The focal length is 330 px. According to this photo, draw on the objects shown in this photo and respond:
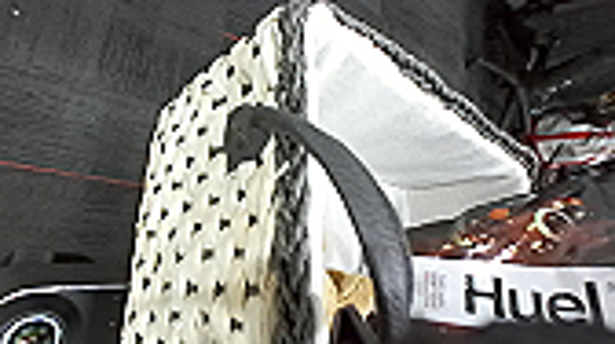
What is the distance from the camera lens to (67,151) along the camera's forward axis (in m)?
0.656

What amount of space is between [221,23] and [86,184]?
1.801 feet

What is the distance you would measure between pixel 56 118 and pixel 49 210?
182mm

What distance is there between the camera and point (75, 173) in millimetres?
661

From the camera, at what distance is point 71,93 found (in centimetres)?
66.8

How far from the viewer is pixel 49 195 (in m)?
0.631

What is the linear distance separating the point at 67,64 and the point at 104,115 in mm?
118

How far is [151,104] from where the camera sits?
766 millimetres

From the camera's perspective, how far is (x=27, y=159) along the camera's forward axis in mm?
614

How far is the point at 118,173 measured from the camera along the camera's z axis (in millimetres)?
712

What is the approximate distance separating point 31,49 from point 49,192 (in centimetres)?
28.1

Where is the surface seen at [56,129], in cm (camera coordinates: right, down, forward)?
(-49.0, -10.2, 64.8)

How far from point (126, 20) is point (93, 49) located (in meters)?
0.108

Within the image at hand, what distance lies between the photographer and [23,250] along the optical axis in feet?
1.964

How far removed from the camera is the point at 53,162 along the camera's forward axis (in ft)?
2.099

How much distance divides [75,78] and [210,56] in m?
0.322

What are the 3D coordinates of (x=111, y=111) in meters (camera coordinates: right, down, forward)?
(-0.418, -0.152, 0.712)

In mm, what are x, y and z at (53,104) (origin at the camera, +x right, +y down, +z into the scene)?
(-498, -153, 648)
